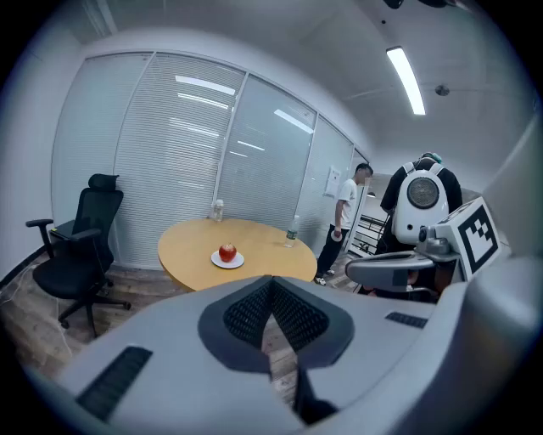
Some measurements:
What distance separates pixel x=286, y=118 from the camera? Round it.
1.3 m
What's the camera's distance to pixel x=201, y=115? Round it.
0.9 m
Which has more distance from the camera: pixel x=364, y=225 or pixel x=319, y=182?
Pixel x=364, y=225
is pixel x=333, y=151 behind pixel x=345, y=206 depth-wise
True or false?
True
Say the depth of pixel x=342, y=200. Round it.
1.5 m
